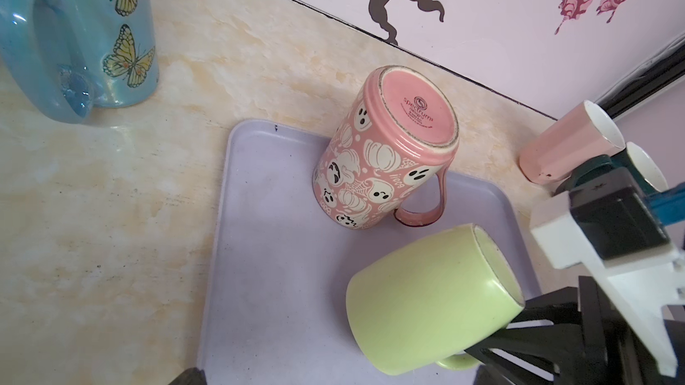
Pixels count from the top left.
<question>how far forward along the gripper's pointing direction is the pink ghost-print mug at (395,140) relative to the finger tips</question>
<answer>Looks like 13.1 centimeters.</answer>
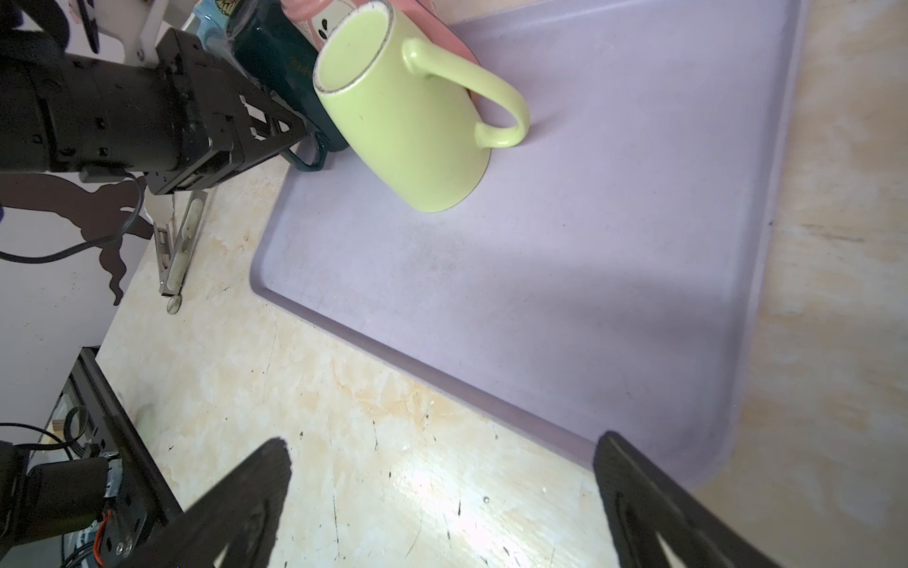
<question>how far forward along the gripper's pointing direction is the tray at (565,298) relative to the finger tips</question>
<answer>Looks like 9.4 centimeters.</answer>
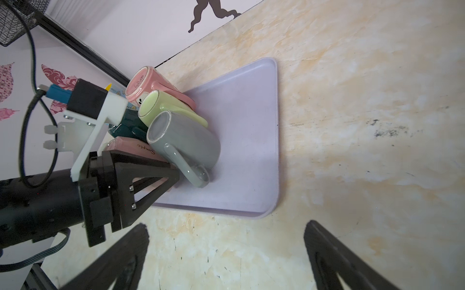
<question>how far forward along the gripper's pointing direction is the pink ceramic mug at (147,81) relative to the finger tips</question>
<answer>Looks like 27.3 centimeters.</answer>
